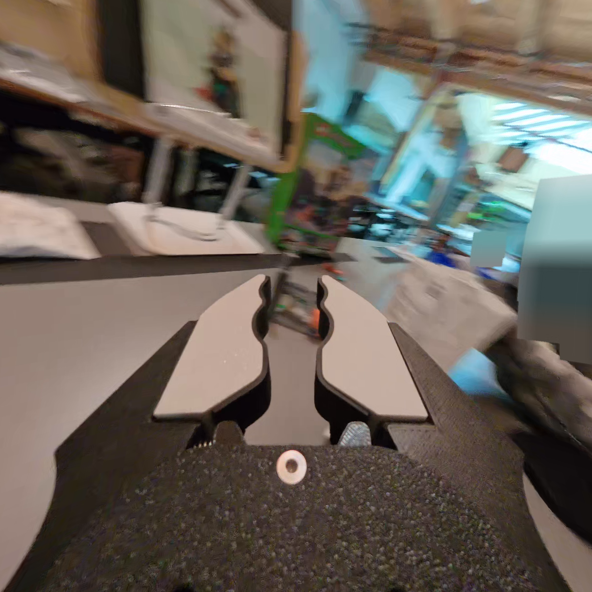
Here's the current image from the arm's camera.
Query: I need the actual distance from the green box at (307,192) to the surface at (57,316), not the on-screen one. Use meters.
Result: Around 0.46 meters
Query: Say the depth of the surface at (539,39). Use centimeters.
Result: Around 341 centimeters
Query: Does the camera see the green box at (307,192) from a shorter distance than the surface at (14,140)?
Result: Yes
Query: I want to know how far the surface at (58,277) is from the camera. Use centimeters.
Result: Around 25 centimeters
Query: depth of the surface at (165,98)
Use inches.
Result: Around 12 inches
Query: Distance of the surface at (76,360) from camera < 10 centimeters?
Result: No
